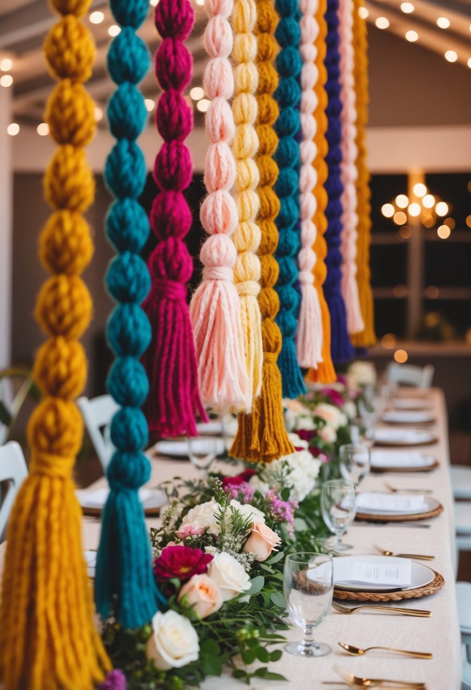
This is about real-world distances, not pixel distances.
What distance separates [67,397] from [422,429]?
282cm

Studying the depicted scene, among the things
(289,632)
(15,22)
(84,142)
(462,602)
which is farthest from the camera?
(15,22)

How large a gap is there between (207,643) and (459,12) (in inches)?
214

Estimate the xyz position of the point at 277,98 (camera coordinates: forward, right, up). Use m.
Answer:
(1.56, 0.08, 0.48)

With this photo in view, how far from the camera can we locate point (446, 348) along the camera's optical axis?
661cm

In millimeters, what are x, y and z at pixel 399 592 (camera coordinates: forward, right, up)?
(1371, 279, -421)

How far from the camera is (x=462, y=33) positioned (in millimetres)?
6320

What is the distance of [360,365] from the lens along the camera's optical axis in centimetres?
413

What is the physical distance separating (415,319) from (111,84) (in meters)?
3.31

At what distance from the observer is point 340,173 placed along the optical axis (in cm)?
205

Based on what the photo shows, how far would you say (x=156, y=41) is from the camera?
6.11 metres

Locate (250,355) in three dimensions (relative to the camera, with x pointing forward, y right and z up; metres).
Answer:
(1.28, 0.02, -0.02)

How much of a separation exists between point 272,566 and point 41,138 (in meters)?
7.00

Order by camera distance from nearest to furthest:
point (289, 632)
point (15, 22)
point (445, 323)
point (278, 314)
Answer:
point (289, 632) < point (278, 314) < point (15, 22) < point (445, 323)

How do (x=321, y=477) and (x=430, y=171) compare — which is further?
(x=430, y=171)

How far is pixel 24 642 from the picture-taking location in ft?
2.81

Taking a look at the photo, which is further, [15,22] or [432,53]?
[432,53]

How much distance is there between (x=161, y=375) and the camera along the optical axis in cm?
104

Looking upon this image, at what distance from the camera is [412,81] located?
23.7ft

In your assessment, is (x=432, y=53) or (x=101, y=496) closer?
(x=101, y=496)

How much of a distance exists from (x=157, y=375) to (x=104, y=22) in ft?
16.4

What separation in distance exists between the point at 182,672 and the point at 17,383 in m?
7.36

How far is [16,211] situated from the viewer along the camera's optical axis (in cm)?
821
